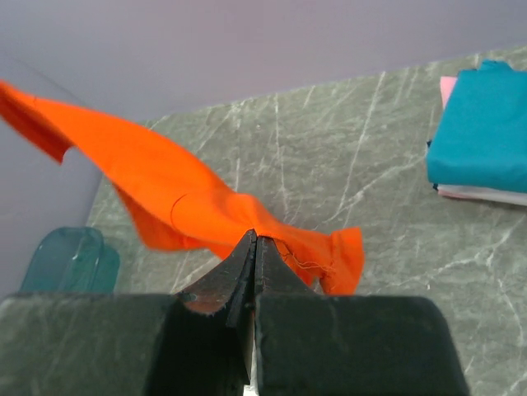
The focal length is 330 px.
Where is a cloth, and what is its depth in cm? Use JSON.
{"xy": [478, 148], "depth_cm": 42.6}
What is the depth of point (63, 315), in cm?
3.3
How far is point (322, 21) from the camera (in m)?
0.57
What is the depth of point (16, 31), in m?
0.71
